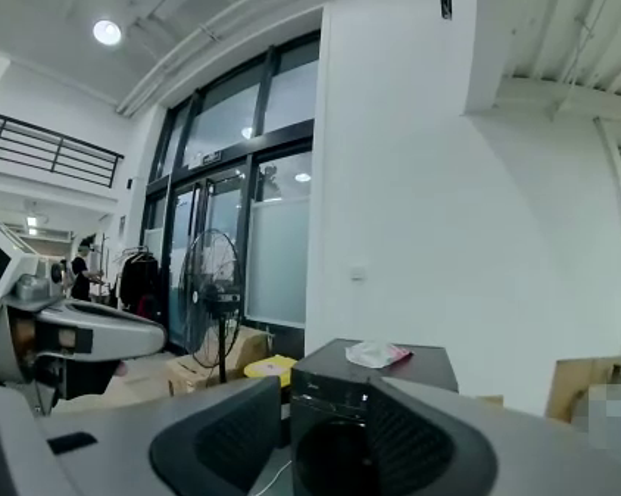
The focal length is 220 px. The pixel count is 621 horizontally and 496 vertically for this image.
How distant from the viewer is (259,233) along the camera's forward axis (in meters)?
2.334

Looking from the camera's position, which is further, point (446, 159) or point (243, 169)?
point (243, 169)

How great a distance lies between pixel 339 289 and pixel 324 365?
75.9 centimetres

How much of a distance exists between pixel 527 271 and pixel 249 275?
2.362m

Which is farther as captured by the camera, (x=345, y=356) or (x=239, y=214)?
(x=239, y=214)

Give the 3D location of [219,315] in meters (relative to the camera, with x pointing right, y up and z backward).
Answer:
(-0.525, -0.381, -1.191)

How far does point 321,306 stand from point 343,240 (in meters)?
0.499

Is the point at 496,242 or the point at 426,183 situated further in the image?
the point at 426,183

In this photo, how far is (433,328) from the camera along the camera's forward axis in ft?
3.888

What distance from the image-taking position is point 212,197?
2829 millimetres

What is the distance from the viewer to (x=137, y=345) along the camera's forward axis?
15.3cm

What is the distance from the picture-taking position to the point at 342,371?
72.6 centimetres

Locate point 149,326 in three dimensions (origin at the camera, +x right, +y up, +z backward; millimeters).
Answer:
(-141, -64, -162)

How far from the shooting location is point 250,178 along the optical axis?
8.071ft

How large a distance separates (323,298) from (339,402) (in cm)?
92.3

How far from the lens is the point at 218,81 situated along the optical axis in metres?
3.457

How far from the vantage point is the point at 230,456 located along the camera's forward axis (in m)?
0.055
